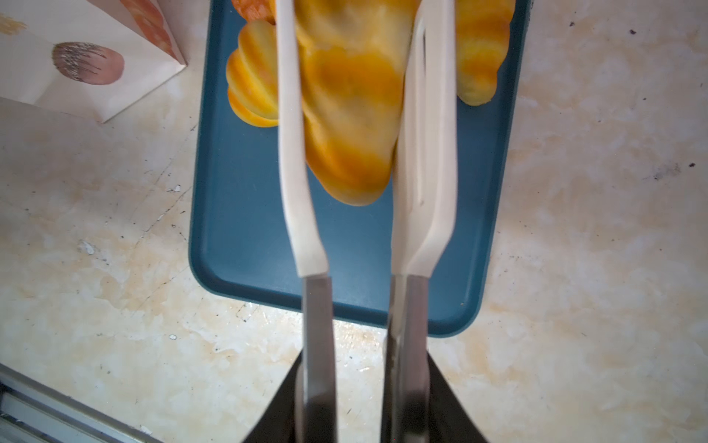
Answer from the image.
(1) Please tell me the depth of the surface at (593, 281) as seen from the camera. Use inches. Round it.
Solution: 8 inches
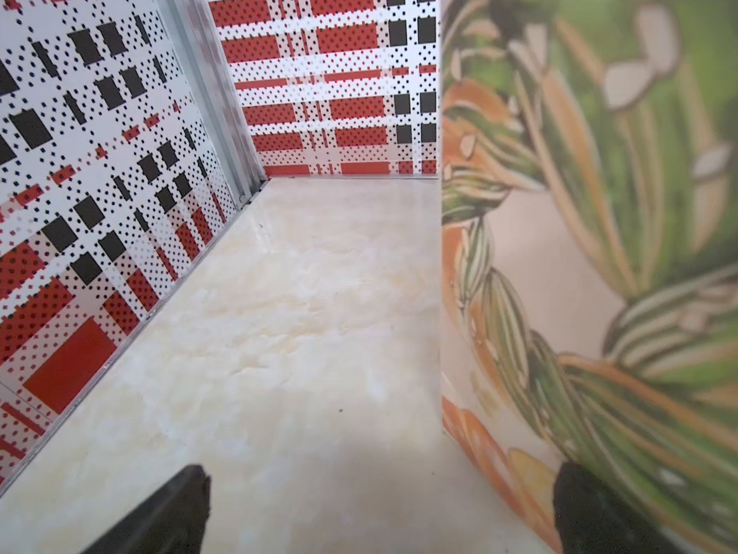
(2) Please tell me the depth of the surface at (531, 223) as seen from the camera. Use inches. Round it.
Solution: 3 inches
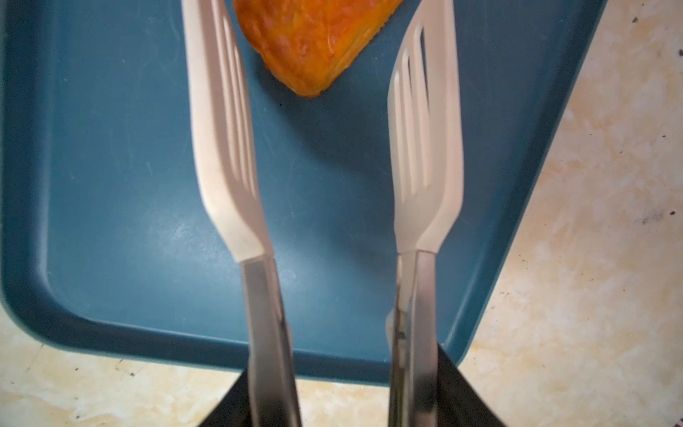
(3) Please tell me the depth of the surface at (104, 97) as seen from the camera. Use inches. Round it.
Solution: 4 inches
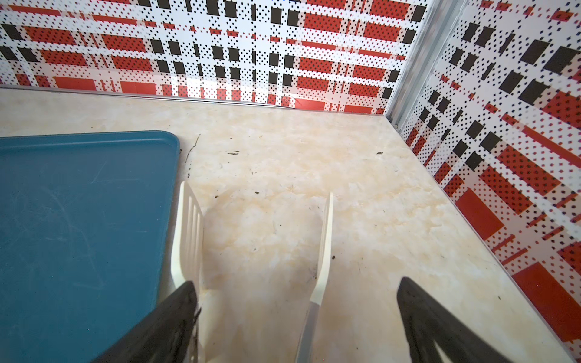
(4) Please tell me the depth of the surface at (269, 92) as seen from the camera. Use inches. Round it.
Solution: 18 inches
